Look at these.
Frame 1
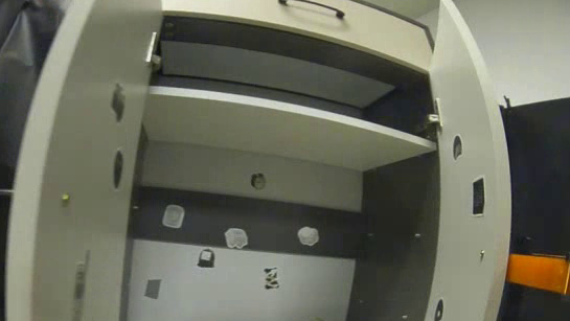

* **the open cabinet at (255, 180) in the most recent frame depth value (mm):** 694
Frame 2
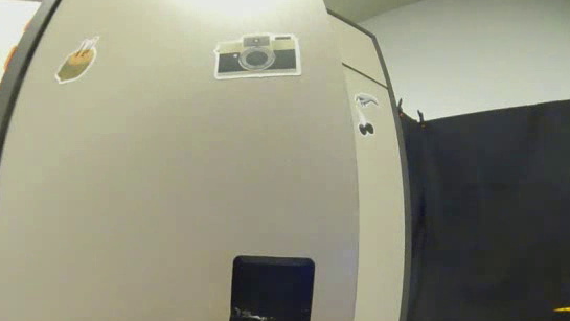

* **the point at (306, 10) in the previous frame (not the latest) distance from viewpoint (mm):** 531
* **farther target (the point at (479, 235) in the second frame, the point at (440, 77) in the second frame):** point at (440, 77) in the second frame
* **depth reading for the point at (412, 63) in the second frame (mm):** 2120
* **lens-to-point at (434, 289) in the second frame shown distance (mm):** 632
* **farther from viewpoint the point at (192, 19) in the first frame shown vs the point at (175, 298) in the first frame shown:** point at (175, 298) in the first frame shown
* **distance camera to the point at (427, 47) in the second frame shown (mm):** 2098
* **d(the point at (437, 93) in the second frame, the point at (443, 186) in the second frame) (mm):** 1404
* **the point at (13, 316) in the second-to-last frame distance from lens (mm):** 89
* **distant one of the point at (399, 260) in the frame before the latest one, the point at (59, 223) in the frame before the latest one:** point at (399, 260) in the frame before the latest one
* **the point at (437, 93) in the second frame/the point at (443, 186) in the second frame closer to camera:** point at (443, 186) in the second frame
